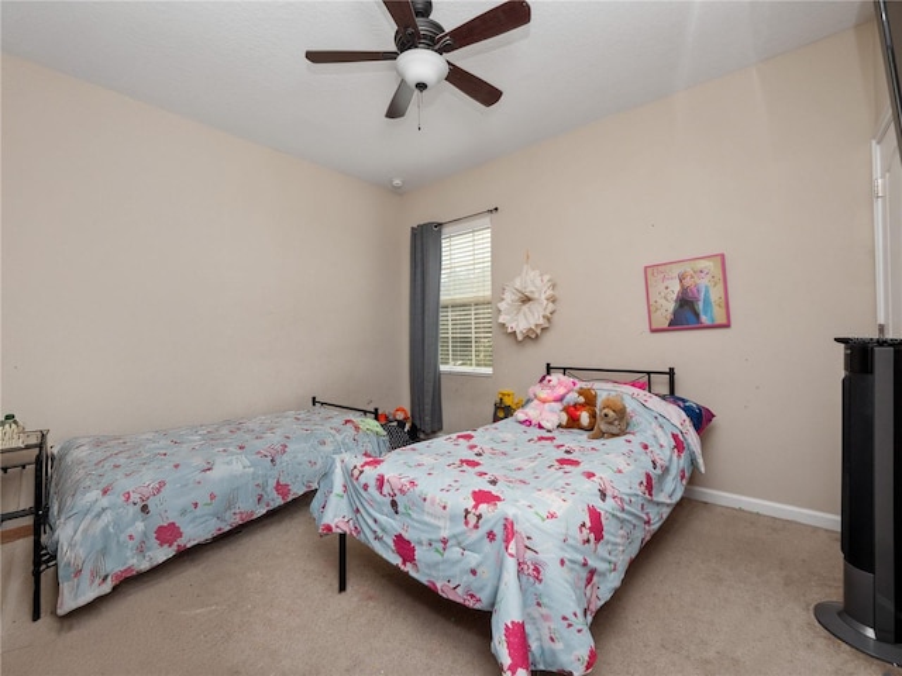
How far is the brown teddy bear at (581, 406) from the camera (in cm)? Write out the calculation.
Edges: (582, 387), (582, 430)
Actual size ≈ 26.3 cm
Size in pixels = 430 - 387 = 43 px
Focal length ≈ 410 px
Distance from the camera = focal length * actual size / size in pixels = 410 * 26.3 / 43 = 250.8 cm
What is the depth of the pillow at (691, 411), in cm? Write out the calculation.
Edges: (665, 394), (704, 432)
Actual size ≈ 33.5 cm
Size in pixels = sqrt((704 - 665)^2 + (432 - 394)^2) = 54 px
Distance from the camera = focal length * actual size / size in pixels = 410 * 33.5 / 54 = 254.4 cm
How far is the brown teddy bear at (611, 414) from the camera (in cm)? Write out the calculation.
Edges: (608, 394), (608, 438)
Actual size ≈ 24.0 cm
Size in pixels = 438 - 394 = 44 px
Distance from the camera = focal length * actual size / size in pixels = 410 * 24.0 / 44 = 223.6 cm
